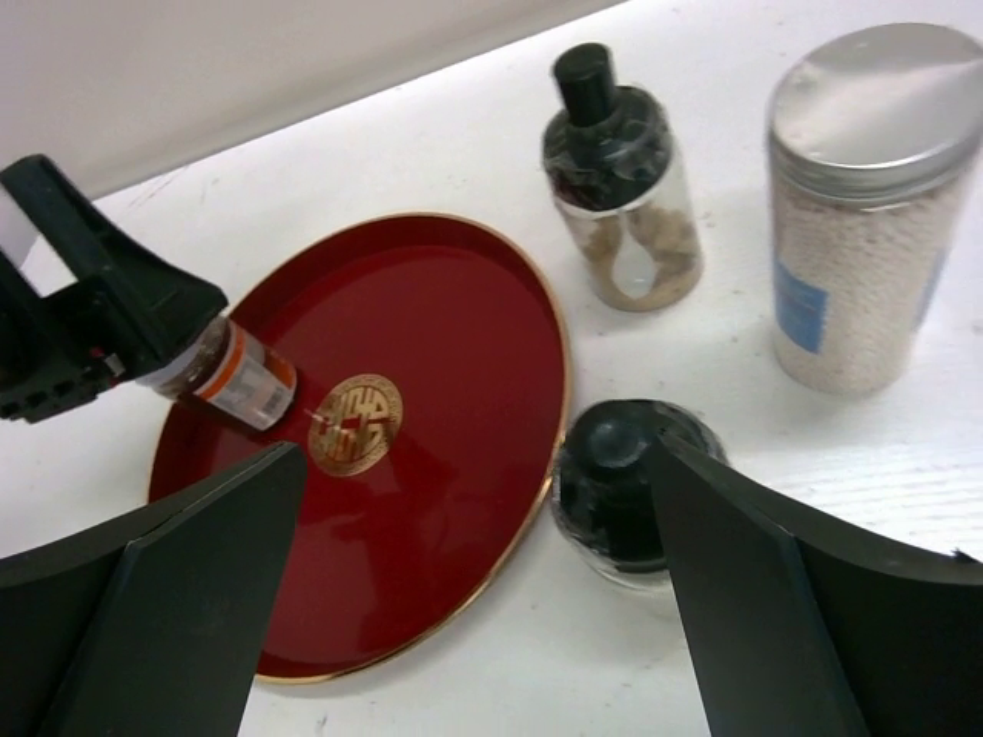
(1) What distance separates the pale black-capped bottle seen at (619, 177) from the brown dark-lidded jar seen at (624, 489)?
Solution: 151mm
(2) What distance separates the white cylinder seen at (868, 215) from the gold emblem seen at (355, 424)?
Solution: 298mm
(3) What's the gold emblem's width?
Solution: 71mm
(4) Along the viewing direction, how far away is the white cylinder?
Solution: 178mm
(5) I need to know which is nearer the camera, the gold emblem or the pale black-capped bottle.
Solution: The pale black-capped bottle
